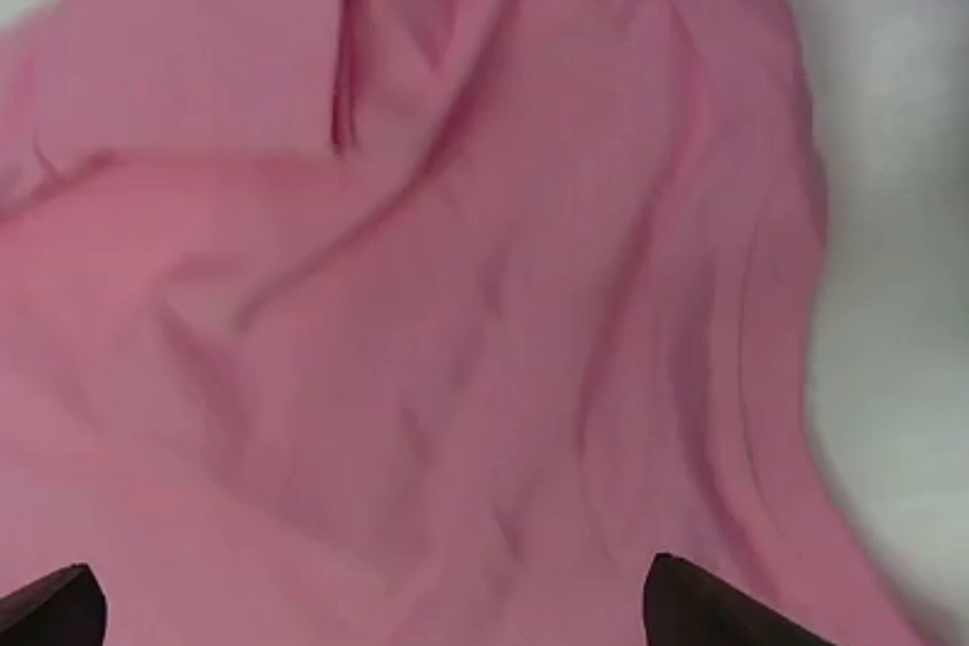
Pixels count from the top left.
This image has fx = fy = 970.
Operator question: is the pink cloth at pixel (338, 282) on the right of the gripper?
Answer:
nope
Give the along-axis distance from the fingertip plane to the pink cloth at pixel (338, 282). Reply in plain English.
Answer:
Only counting the approach direction, the pink cloth at pixel (338, 282) is forward of the fingertip plane by 0.144 metres.
